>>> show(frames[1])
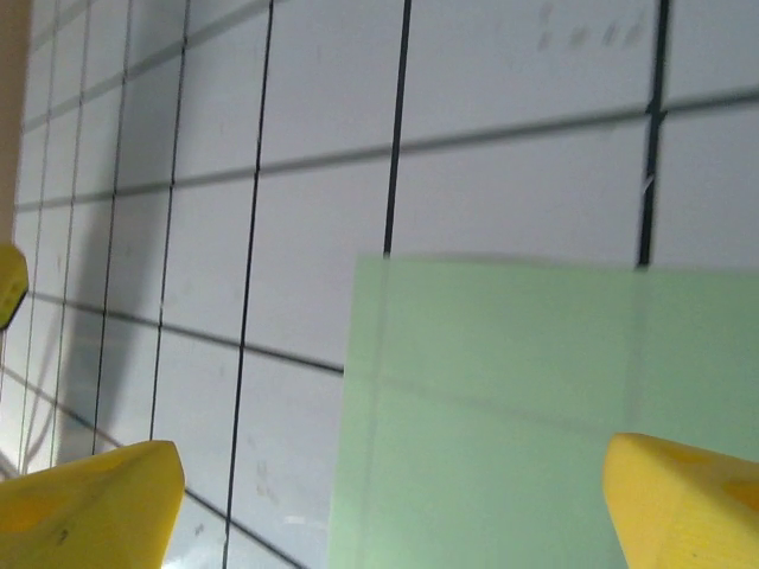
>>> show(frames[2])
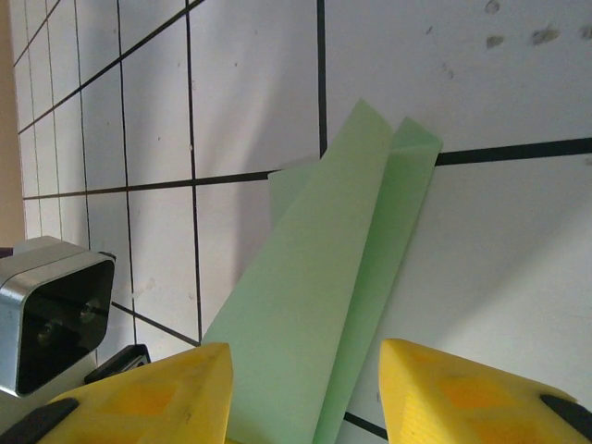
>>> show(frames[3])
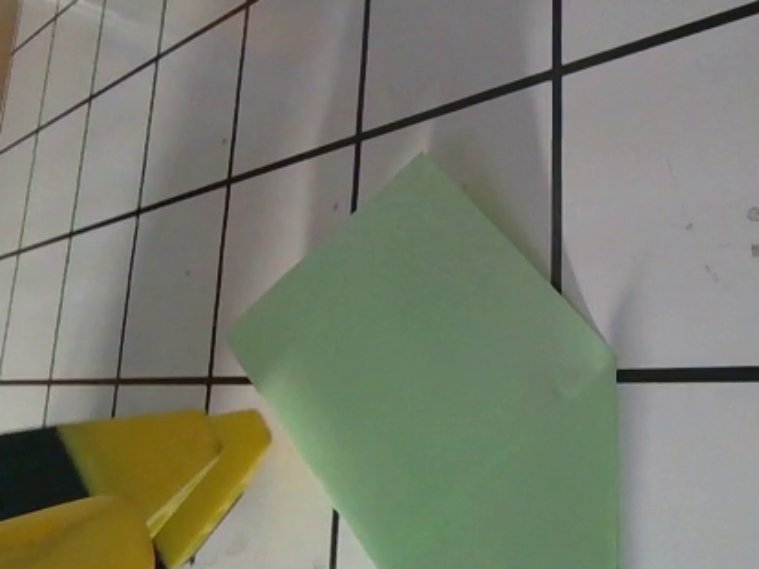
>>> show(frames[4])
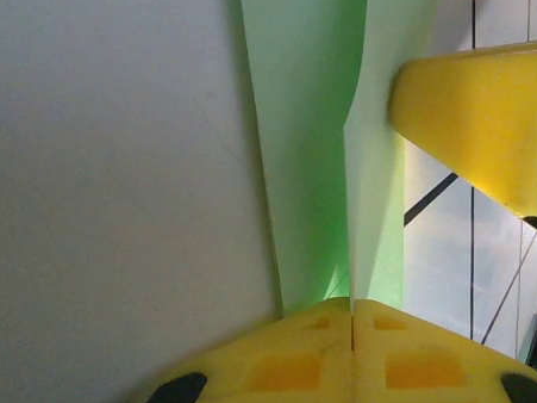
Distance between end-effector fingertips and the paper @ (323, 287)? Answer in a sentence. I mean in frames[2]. The paper @ (323, 287) sits 2.0 inches from the gripper's fingertips.
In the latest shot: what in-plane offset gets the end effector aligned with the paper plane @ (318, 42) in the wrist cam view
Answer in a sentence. In its own frame, the gripper should go toward the paper plane @ (318, 42) by 0.2 inches to the left and 2.0 inches up.
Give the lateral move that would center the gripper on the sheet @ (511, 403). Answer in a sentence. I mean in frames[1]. With respect to the gripper tips, the lateral displacement of the sheet @ (511, 403) is 1.7 inches to the right.
